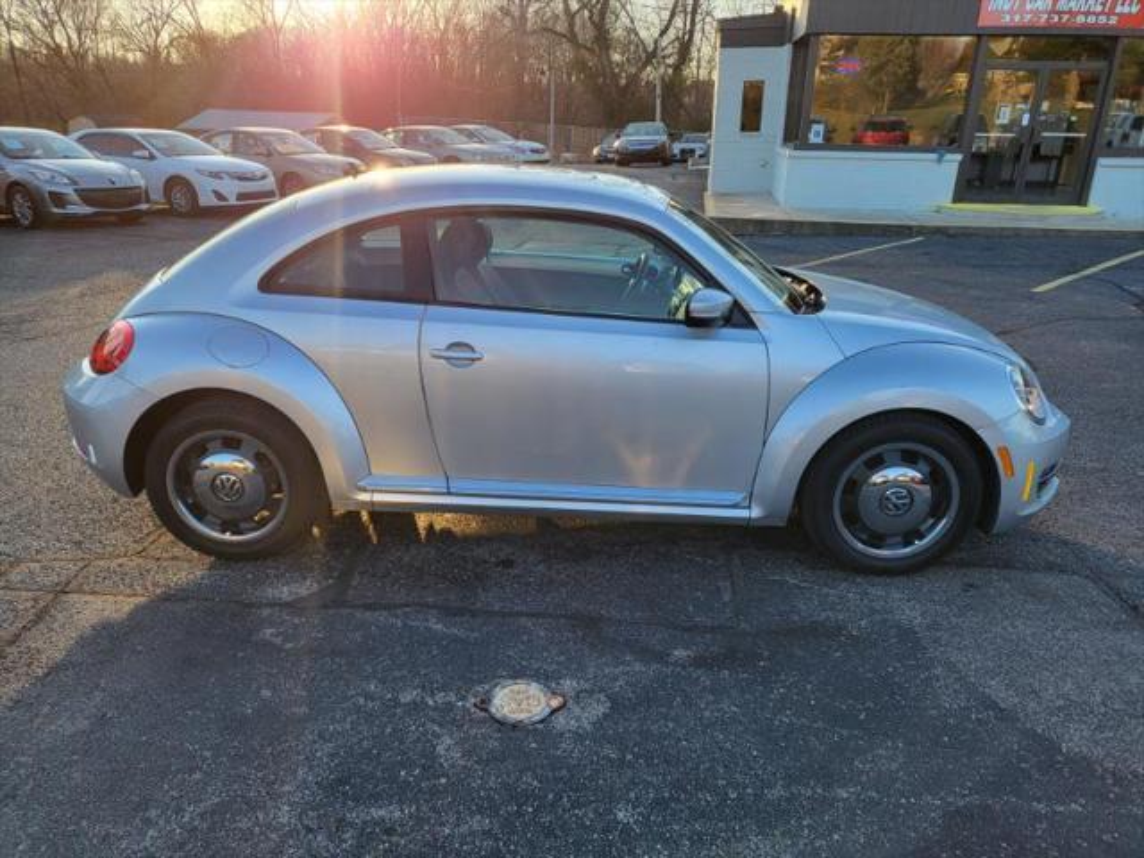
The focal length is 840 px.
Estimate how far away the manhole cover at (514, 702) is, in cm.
276.4
